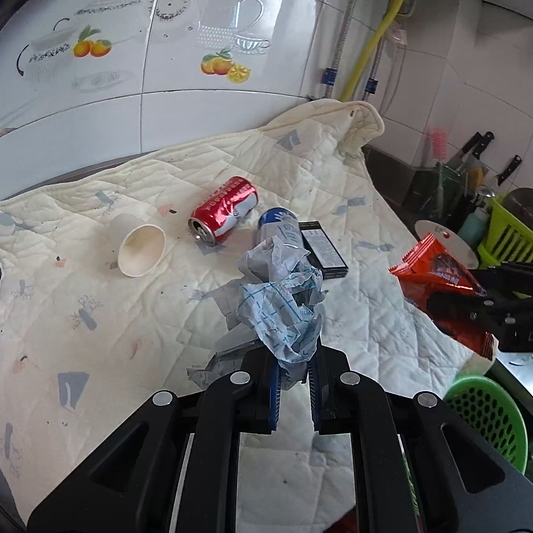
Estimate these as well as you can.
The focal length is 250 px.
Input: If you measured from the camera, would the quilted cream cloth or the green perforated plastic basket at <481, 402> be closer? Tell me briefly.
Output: I'd say the quilted cream cloth.
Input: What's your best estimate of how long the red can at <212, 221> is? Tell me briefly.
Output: Somewhere around 4.7 inches.
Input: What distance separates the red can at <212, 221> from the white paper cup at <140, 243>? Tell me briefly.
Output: approx 4.6 inches
